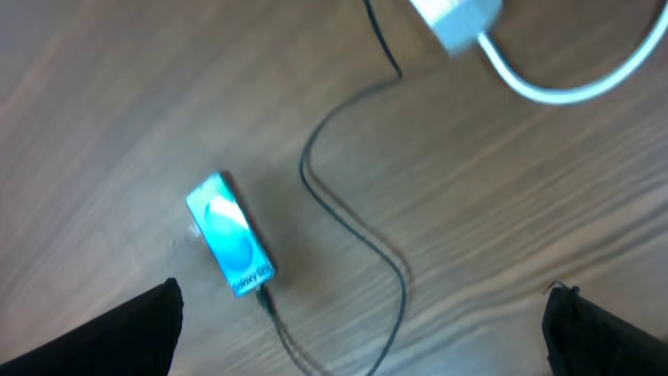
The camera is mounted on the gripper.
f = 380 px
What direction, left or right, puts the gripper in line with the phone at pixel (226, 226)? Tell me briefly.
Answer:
In this image, the phone at pixel (226, 226) sits on the gripper's left.
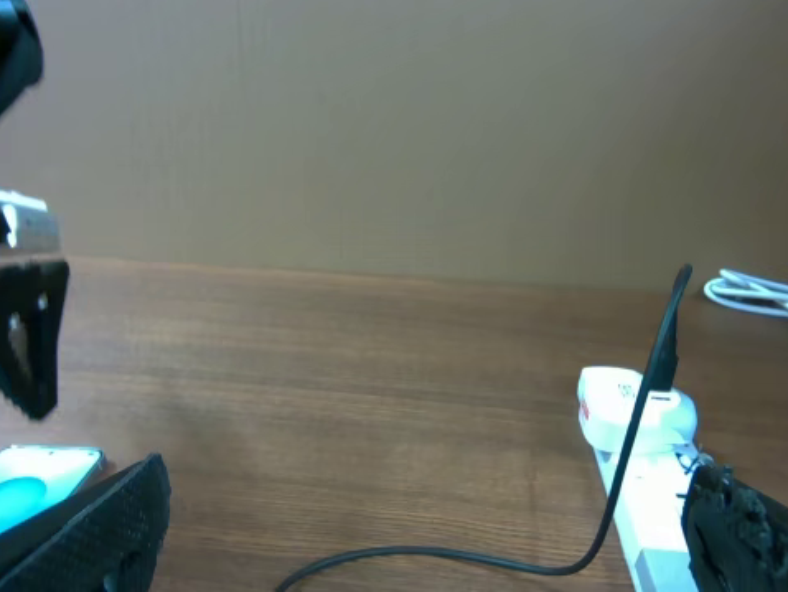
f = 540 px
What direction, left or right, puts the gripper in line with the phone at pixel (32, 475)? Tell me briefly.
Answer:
In this image, the phone at pixel (32, 475) sits on the gripper's left.
